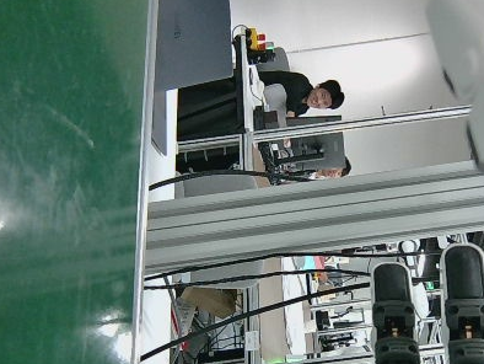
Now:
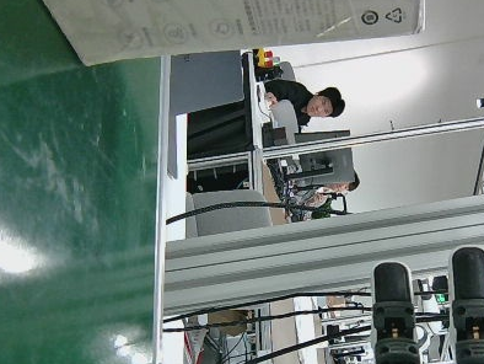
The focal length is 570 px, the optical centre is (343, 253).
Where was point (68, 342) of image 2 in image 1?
[56, 262]
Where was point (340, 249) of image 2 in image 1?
[324, 210]
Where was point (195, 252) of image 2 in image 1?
[182, 213]
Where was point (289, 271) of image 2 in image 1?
[273, 231]
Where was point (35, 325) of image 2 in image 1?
[25, 238]
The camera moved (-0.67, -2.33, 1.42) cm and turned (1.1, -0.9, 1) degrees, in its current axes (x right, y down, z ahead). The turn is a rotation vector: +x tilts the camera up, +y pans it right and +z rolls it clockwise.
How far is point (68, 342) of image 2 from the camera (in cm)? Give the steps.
In image 1: (56, 262)
Lens distortion: small
With the camera's turn undone = (56, 262) rotated by (-1.1, 0.9, -1) degrees = (67, 278)
Disparity in y = 278 - 342 = -64 px
Pixels from centre = 278 - 253 = 25 px
Depth = (focal length * move down - pixels from centre * move ahead) / disparity = (570 * (-2.33) - 25 * 1.42) / (-64) = (-1328.1 - 35.5) / (-64) = -1363.6 / (-64) = 21.3 cm
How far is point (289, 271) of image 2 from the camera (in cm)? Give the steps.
In image 1: (273, 231)
Lens distortion: small
With the camera's turn undone = (273, 231) rotated by (-1.1, 0.9, -1) degrees = (282, 243)
Disparity in y = 243 - 271 = -28 px
Pixels from centre = 243 - 253 = -10 px
Depth = (focal length * move down - pixels from centre * move ahead) / disparity = (570 * (-2.33) - (-10) * 1.42) / (-28) = (-1328.1 - (-14.2)) / (-28) = -1313.9 / (-28) = 46.9 cm
